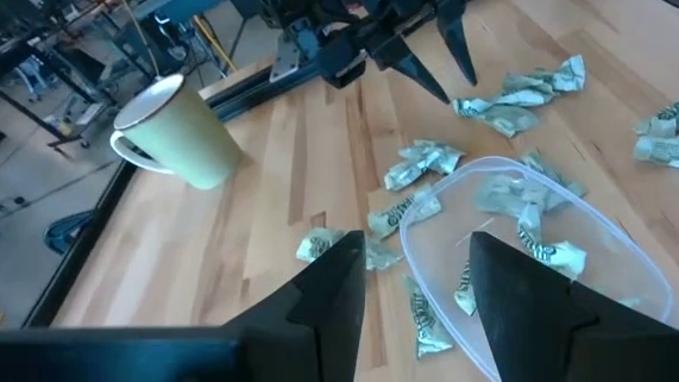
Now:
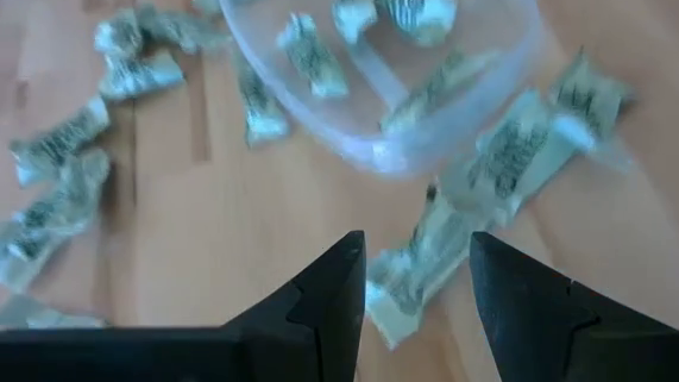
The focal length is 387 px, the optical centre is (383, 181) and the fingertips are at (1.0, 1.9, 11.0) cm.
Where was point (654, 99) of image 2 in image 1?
out of view
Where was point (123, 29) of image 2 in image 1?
[319, 245]
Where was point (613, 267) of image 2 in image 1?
out of view
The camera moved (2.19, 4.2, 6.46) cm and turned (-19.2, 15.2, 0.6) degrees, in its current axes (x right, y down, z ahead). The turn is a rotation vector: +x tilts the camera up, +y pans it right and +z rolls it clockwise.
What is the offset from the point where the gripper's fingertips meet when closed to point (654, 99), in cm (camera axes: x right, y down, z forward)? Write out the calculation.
Same point in image 1: out of view, so can't triangulate
Estimated depth: about 15.6 cm
Right of the camera: about 11.1 cm
Down from the camera: about -3.3 cm
From the fingertips = (right, down, depth) - fingertips = (11.1, -3.3, 15.6) - (1.0, 1.9, 11.0) = (10.1, -5.2, 4.6) cm
Would the fingertips close on that exact spot? no
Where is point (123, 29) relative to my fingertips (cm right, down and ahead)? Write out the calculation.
Same point in image 1: (319, 245)
Lens distortion: small
Corrected for the turn = (319, 245) rotated by (19.2, -15.2, -0.6) degrees = (205, 114)
Shift in y = 114 - 29 = 85 px
Pixels from centre = 114 - 181 = -67 px
Depth = (focal length * move down - pixels from centre * move ahead) / shift = (387 * 4.2 - (-67) * 6.46) / 85 = (1625.4 - (-432.82)) / 85 = 2058.22 / 85 = 24.2 cm
Right of the camera: about -16.6 cm
Down from the camera: about -9.6 cm
From the fingertips = (right, down, depth) - fingertips = (-16.6, -9.6, 24.2) - (1.0, 1.9, 11.0) = (-17.6, -11.5, 13.2) cm
Would the fingertips close on that exact spot? no
